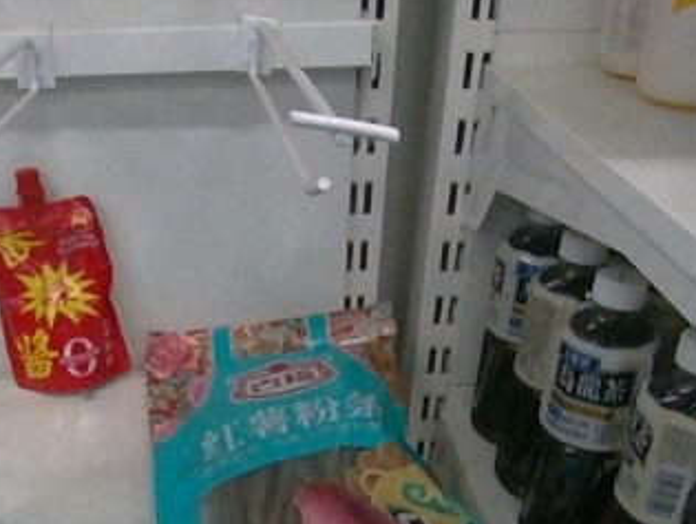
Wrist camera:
closer: the spot at pixel <593, 140> or the spot at pixel <478, 478>: spot at pixel <593, 140>
estimated depth of the spot at pixel <365, 76> (inches): 26.3
sensor-to-spot at pixel <560, 21> distance (inches): 26.4
